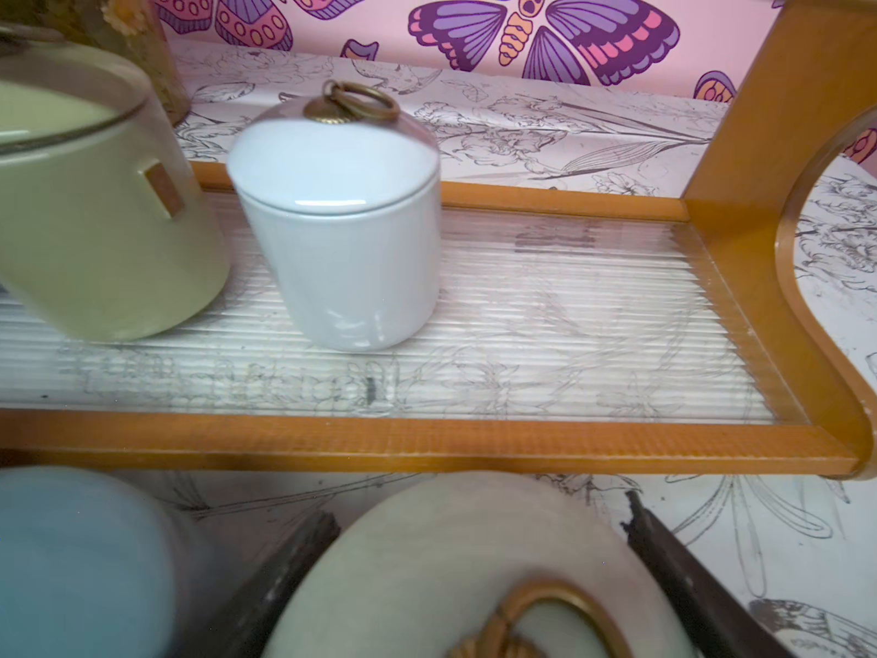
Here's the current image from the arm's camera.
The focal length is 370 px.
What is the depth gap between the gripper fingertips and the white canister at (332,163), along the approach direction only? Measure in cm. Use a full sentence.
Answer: Counting only the direction the gripper points, the white canister at (332,163) is ahead of the jaw tips by 6.8cm.
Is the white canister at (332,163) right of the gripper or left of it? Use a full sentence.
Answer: To reach the white canister at (332,163), the hand has to go left.
